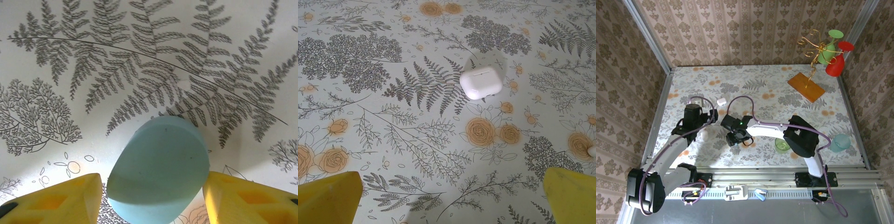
> If you stretched a string from the white case at (481, 82) straight to the spot at pixel (512, 203), how long would it be? A rough figure will do. Tell me briefly.
It comes to 0.15 meters.
> Let me check the distance from the spot at pixel (457, 83) to the spot at pixel (376, 49). A rough figure will do. Tell me briefly.
Looks like 0.13 meters.
> How far is the white case at (481, 82) from me, looking through this camera? A rough figure will do. Tell me briefly.
The camera is 0.25 meters from the white case at (481, 82).
> Range to the spot at pixel (457, 83)? A rough figure will do. Tell me briefly.
The depth is 0.27 meters.
